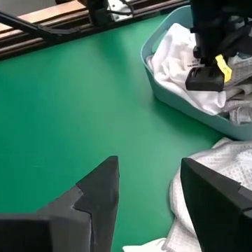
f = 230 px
(1) How far must the end effector move forward until its tips are level with the smooth white towel at pixel [171, 59] (centimetres)? A rough figure will do.
Solution: 35 cm.
(2) Does the smooth white towel at pixel [171, 59] appear on the left or right relative to the tool tip?
Solution: Right.
(3) My camera shows the smooth white towel at pixel [171, 59]; should I move up or down in this frame to point straight at it?
Solution: Up.
